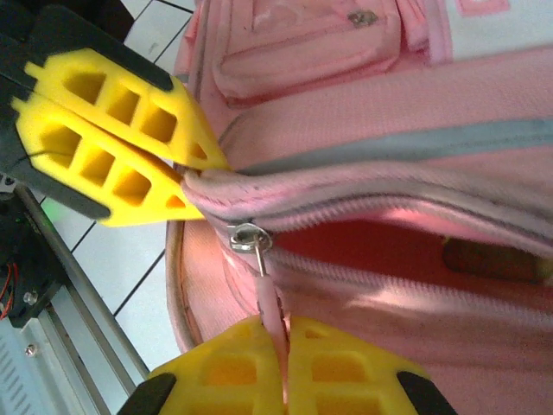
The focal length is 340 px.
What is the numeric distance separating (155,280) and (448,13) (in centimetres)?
28.6

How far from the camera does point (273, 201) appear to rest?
0.284ft

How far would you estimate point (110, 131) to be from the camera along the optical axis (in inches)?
4.25

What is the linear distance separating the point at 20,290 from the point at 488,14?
452 millimetres

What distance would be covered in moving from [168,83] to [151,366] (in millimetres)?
238

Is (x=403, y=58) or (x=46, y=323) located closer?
(x=403, y=58)

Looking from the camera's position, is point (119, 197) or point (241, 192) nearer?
point (241, 192)

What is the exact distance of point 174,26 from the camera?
0.424 metres

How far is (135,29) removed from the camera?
1.501 ft

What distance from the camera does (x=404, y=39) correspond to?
0.196 m

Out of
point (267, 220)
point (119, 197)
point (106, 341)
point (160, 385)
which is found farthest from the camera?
point (106, 341)

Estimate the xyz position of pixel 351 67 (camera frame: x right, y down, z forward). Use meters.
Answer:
(0.042, -0.081, 0.191)

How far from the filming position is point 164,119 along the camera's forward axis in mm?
118

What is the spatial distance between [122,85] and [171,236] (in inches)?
2.33

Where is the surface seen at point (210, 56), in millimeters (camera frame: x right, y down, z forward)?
(-44, -104, 228)

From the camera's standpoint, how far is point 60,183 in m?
0.106

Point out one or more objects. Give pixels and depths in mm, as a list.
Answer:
- metal slider (246, 238): 94 mm

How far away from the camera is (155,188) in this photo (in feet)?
0.374
